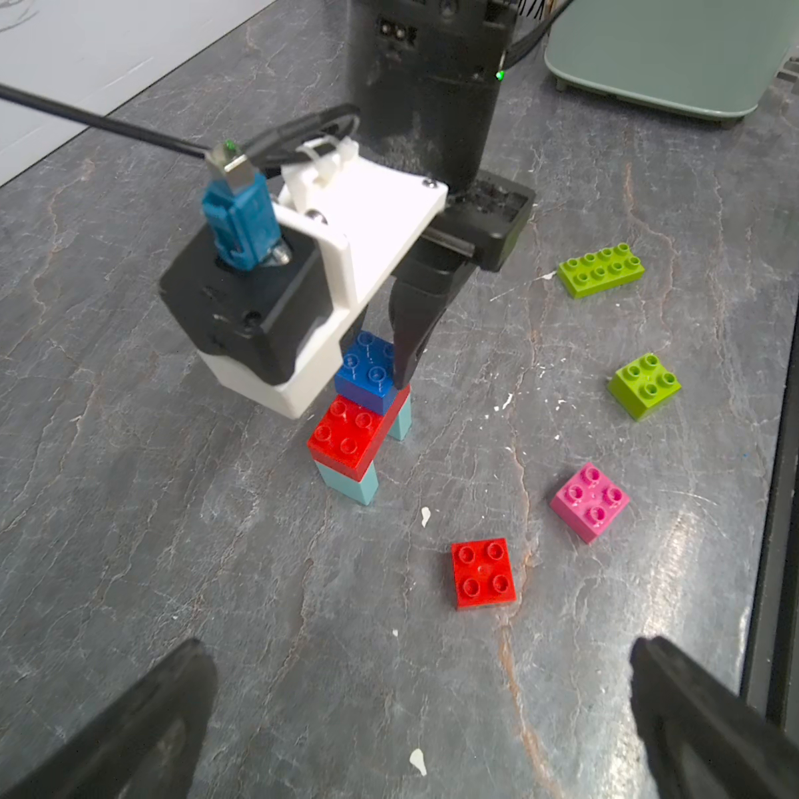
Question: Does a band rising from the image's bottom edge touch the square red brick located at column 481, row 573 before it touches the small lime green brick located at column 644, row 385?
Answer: yes

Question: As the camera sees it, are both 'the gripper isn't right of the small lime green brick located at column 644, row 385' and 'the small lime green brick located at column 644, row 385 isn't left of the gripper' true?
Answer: yes

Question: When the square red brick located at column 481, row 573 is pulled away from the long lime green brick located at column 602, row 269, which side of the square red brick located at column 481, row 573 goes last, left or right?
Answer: right

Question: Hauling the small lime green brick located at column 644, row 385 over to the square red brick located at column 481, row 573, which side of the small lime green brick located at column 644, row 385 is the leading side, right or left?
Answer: left

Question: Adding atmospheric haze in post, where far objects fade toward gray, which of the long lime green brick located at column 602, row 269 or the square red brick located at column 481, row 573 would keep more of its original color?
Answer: the square red brick

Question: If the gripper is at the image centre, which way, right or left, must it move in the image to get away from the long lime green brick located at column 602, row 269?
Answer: left

